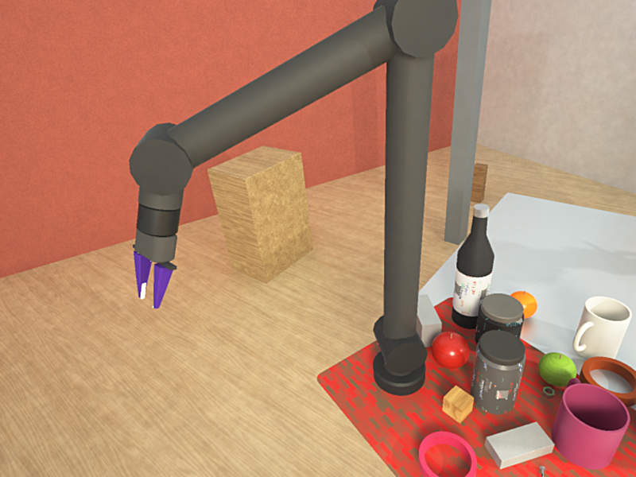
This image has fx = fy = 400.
Input: Could you check if the jar at [498, 371] is closer to the camera than 0.43 m?
Output: no
Input: the depth at the mug at [594, 413]? Use m. Number only.
Output: 0.702
Input: Give an estimate of the distance between the mug at [594, 413] and the jar at [498, 371]. Use m. Number only.
Output: 0.185
